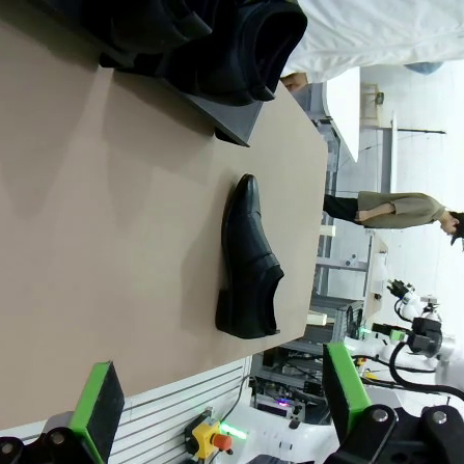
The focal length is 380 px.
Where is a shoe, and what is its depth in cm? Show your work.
Pixel: (245, 310)
Opposite edges: (246, 338), (256, 180)
Size in pixels = sqrt((256 - 246)^2 + (338 - 180)^2) = 158 px
Physical size: about 26.6 cm
Distance = focal length * physical size / size in pixels = 380 * 26.6 / 158 = 64.0 cm
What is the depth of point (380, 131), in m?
4.059
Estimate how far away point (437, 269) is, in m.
3.663
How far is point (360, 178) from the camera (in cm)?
418.1
